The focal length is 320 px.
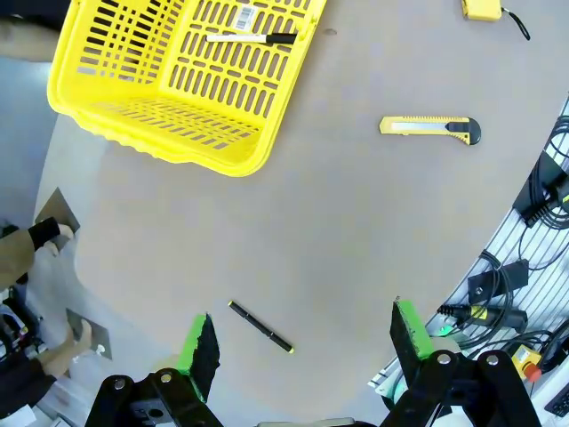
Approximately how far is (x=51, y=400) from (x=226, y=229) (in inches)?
131.04

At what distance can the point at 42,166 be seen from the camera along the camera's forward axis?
1.584 meters

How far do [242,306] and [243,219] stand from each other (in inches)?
5.83

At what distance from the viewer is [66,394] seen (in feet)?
6.772

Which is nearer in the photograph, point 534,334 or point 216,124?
point 216,124

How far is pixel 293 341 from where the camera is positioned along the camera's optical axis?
0.509 metres

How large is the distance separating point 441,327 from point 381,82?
51.2cm

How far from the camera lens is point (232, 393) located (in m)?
1.734

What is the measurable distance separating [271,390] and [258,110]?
0.489 m

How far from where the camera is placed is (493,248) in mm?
555

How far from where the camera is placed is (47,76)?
1.448 metres

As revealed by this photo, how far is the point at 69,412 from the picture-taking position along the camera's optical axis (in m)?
2.158

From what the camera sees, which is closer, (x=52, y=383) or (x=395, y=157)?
(x=395, y=157)

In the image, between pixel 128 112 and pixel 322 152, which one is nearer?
pixel 128 112

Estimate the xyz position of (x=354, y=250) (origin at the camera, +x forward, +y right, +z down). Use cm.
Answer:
(45.3, 10.3, 5.1)

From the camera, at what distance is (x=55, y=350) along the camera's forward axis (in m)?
1.530

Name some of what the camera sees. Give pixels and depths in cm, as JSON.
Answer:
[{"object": "white marker", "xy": [252, 37], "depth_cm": 38.1}]

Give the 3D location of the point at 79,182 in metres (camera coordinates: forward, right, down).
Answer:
(1.530, -1.122, -0.176)
